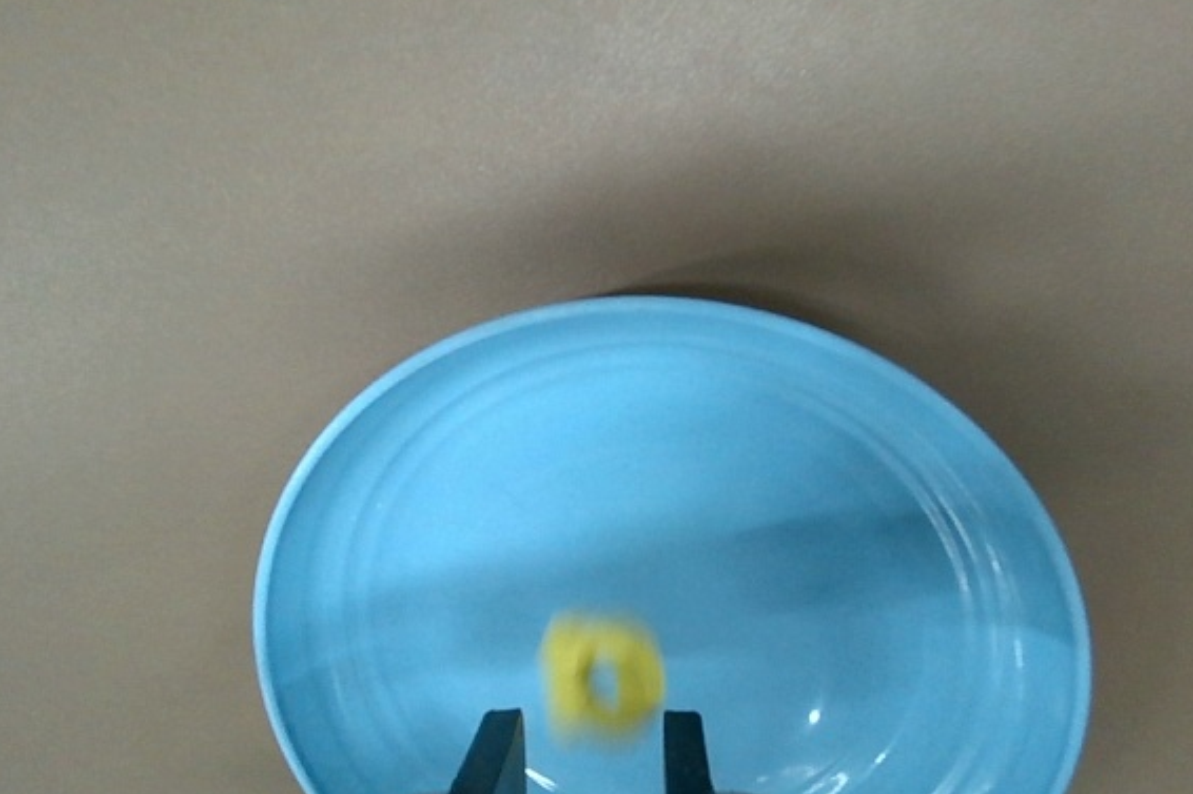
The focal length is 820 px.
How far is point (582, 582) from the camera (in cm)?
20.6
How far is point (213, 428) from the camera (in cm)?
20.9
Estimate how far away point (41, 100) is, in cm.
18.4
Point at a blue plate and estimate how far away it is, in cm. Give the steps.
Pixel: (848, 576)
Endpoints: (259, 675), (1064, 552)
Apparent size = sqrt((1064 - 259)**2 + (675 - 552)**2) = 814 px
Physical size ~ 18.8 cm
Depth = focal length * physical size / apparent size = 820 * 18.8 / 814 = 18.9 cm
